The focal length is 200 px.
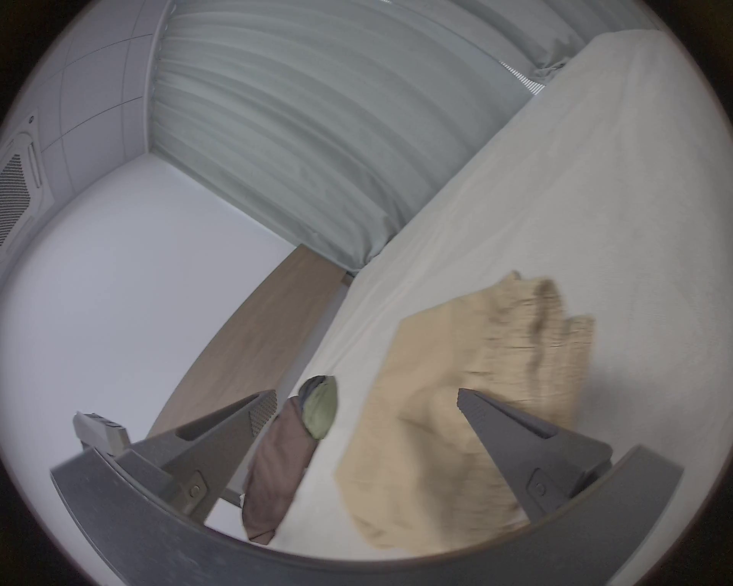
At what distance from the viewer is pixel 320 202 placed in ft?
3.680

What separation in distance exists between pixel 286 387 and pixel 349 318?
0.523 m

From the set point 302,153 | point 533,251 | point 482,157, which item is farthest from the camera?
point 302,153

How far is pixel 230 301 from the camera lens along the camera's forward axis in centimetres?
100.5

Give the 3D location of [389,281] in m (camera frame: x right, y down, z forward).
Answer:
(0.077, -0.039, 0.620)

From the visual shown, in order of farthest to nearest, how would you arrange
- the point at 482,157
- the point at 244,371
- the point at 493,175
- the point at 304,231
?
the point at 304,231 → the point at 244,371 → the point at 482,157 → the point at 493,175

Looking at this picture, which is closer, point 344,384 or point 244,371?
point 344,384

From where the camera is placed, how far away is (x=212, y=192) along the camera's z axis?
1.231 meters

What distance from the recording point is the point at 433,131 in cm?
68.4

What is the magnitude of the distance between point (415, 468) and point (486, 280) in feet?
0.730

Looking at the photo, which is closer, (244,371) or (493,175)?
(493,175)

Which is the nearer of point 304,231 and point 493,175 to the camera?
point 493,175

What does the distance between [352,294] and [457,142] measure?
0.900 m

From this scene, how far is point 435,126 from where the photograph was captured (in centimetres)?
66.7

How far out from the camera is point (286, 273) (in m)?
1.193

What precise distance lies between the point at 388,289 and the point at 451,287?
30.2 cm

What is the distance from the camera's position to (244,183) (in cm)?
113.6

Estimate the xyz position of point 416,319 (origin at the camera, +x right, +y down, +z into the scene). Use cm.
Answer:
(7.0, 3.6, 26.7)

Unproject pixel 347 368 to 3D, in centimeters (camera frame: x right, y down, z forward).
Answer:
(-4.6, 18.6, 47.4)

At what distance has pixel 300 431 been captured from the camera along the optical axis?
0.387 metres

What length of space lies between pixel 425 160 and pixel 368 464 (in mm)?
1049

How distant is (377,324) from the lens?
0.484 meters

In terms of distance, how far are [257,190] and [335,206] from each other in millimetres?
586
